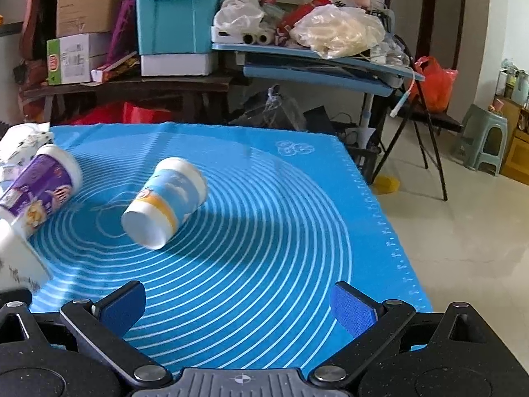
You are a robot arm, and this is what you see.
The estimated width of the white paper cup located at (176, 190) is 5.3 centimetres.
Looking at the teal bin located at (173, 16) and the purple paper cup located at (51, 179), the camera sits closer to the purple paper cup.
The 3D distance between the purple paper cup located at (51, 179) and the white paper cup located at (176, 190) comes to 15.4 centimetres.
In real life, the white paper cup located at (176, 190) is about 9.7 centimetres long.
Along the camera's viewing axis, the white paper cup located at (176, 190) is 29.2 centimetres out.
